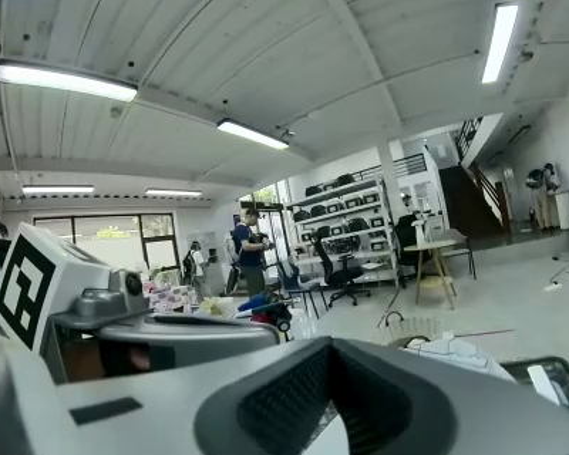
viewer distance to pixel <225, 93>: 2.44 metres.
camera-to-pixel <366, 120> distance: 3.40 metres.
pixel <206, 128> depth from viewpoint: 3.15 metres.
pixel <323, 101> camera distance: 2.82 metres.
